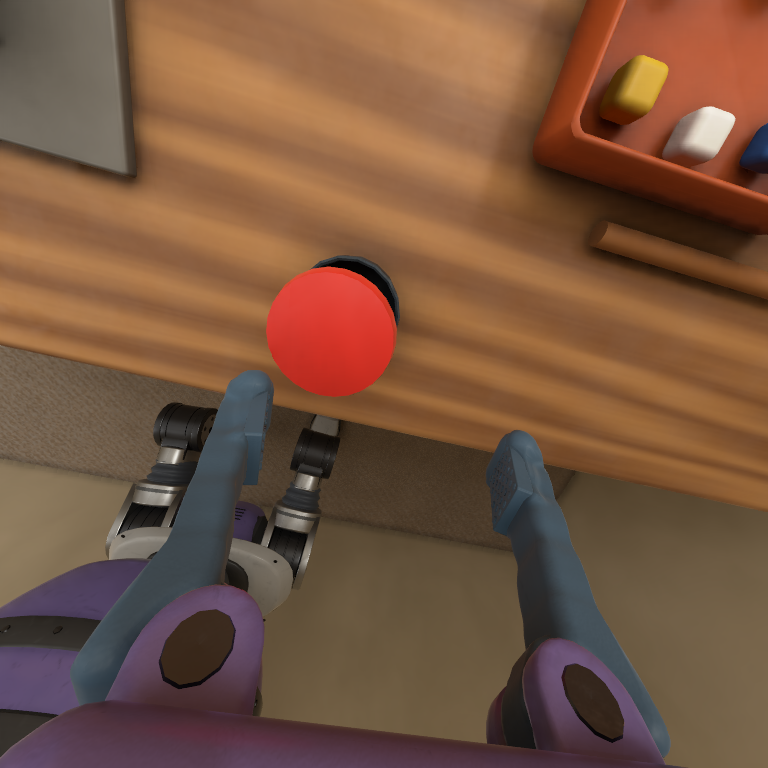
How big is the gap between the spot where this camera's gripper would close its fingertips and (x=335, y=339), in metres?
0.05

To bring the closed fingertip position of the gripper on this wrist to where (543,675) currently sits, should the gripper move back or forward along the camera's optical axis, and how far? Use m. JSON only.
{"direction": "back", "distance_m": 0.083}

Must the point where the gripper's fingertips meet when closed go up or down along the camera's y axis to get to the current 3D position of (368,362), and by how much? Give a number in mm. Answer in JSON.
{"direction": "up", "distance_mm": 31}

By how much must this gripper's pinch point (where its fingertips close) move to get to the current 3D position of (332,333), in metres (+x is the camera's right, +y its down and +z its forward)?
(-0.027, -0.045, 0.013)

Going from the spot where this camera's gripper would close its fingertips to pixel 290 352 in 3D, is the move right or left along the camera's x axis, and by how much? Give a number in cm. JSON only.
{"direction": "left", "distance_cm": 5.0}

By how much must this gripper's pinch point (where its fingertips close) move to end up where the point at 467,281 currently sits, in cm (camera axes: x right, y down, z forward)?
(6.8, -10.5, 11.1)

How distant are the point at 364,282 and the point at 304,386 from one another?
0.212 ft

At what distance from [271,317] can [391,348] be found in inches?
2.47

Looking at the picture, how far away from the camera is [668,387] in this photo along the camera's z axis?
284 mm

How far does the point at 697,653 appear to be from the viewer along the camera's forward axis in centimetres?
75.7

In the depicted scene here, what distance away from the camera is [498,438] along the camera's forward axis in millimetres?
308

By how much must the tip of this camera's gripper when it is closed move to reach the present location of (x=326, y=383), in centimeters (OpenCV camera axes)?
(-3.3, -2.0, 2.6)

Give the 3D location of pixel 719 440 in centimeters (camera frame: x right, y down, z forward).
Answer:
(35.2, 5.9, 30.9)

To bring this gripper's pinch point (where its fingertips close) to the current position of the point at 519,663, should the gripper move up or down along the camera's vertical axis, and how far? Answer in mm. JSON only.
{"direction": "down", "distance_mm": 39}

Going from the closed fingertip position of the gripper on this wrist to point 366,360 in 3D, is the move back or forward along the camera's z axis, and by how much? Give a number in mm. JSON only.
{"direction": "forward", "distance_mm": 20}

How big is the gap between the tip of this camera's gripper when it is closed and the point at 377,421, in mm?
167

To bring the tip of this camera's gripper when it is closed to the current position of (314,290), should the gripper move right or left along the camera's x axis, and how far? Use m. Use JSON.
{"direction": "left", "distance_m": 0.035}

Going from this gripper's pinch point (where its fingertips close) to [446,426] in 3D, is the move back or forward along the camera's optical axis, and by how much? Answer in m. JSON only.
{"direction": "forward", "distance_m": 0.168}

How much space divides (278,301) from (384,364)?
62mm

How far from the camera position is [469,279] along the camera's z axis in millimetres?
245
